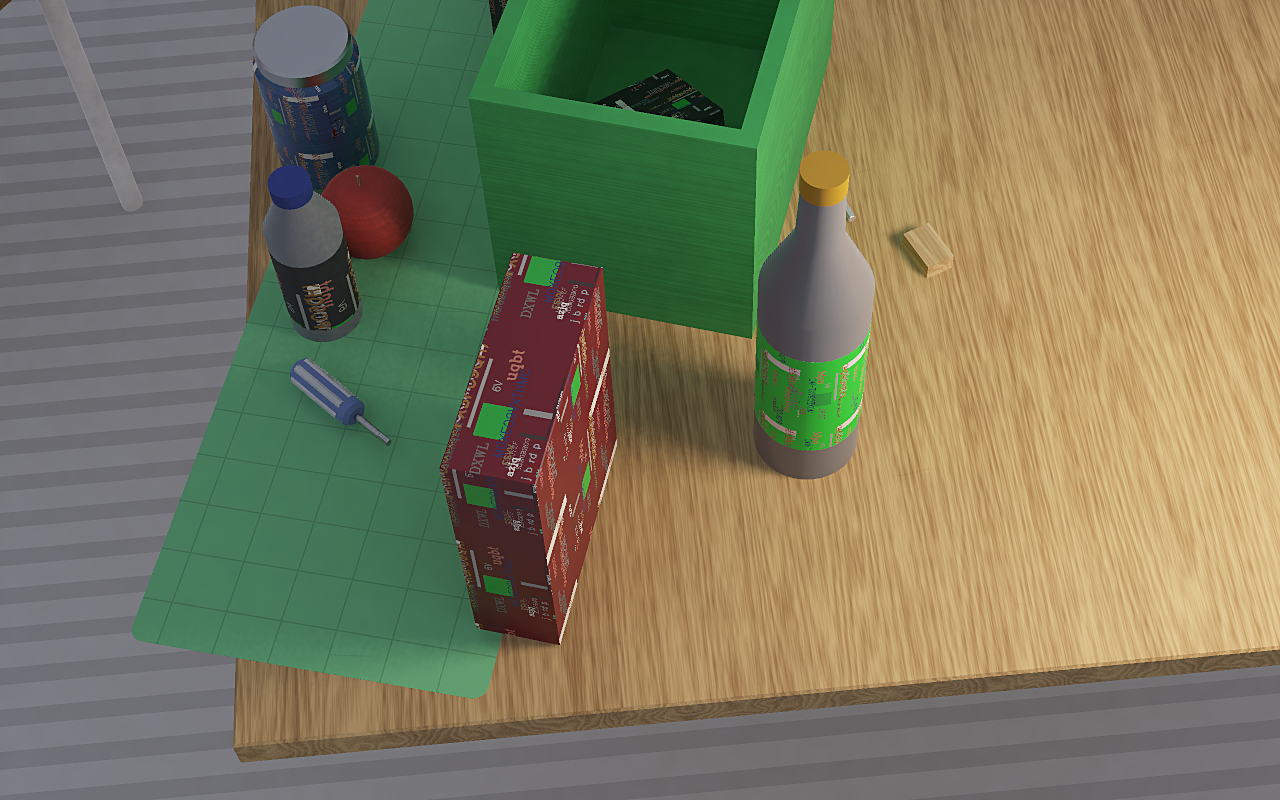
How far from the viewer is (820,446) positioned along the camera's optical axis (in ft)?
4.456

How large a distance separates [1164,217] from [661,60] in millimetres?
429

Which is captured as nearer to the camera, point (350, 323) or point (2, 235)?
point (350, 323)

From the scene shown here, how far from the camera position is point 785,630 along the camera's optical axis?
133.0 cm

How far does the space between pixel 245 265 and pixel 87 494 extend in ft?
1.222

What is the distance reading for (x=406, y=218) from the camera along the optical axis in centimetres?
148.6

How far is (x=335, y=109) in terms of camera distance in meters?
1.479

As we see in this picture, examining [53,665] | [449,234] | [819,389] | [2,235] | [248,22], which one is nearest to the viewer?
[819,389]

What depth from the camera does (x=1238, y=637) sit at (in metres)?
1.316

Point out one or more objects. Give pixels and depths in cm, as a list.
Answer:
- screwdriver (332,396): 142.0 cm
- block (927,250): 148.5 cm

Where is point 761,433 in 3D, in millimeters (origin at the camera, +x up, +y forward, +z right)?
(-24, 1380, 87)

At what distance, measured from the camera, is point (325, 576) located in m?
1.365

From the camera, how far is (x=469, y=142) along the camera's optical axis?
5.181 feet

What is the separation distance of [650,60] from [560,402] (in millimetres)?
525

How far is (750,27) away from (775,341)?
427mm

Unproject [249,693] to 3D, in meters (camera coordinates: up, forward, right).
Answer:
(-0.200, 1.318, -0.266)

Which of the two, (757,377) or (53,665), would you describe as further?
(53,665)

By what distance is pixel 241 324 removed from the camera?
2454mm
